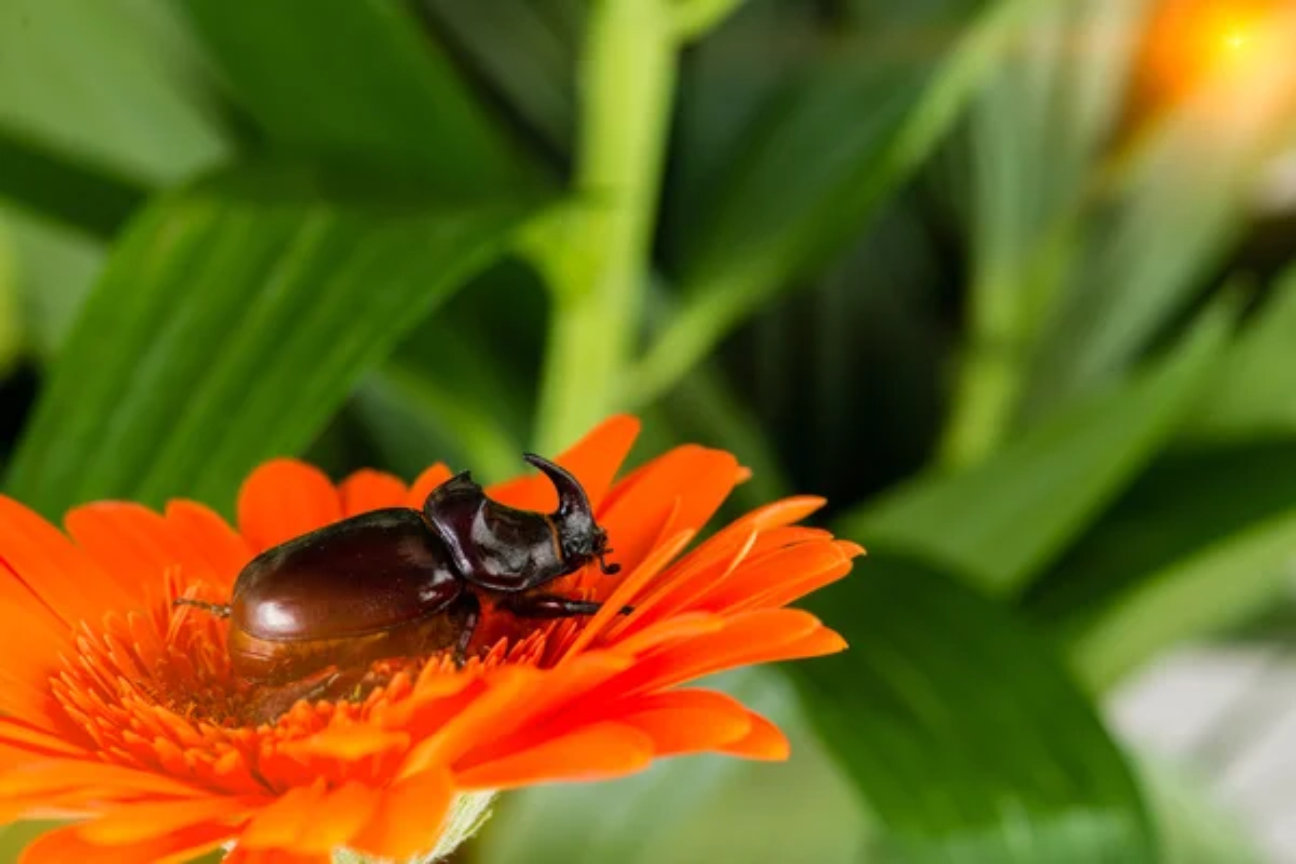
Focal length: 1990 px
- farther from viewpoint the flower petal at 564,759 vs the beetle shiny shell at 402,584: The beetle shiny shell
- the orange petal at 733,649 to the flower petal at 564,759 straight line: 0.7in
- the orange petal at 733,649 distance to camera: 6.2in
- the point at 383,621 distance to camera: 6.9in
- estimated 3D distance, the beetle shiny shell at 402,584 to the point at 435,560: 0.2in
- sensor-to-point at 435,560 distance: 7.1in
- camera depth of the point at 273,502: 7.9in
